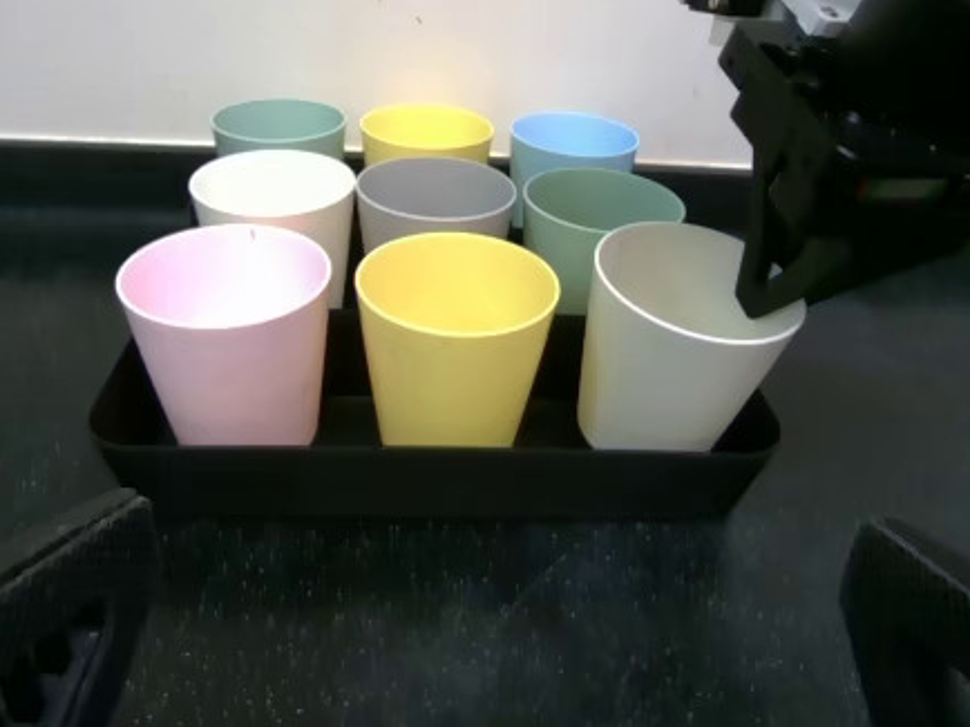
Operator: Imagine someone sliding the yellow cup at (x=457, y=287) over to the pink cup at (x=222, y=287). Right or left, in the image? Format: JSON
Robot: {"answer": "left"}
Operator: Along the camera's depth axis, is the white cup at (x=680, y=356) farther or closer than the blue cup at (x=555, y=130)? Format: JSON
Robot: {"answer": "closer"}
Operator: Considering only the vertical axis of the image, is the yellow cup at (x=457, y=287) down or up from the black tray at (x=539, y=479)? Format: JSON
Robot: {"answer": "up"}
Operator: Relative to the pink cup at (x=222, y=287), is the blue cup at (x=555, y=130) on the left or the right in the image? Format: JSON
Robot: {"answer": "right"}
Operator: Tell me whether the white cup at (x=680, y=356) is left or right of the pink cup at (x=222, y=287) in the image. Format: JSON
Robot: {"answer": "right"}
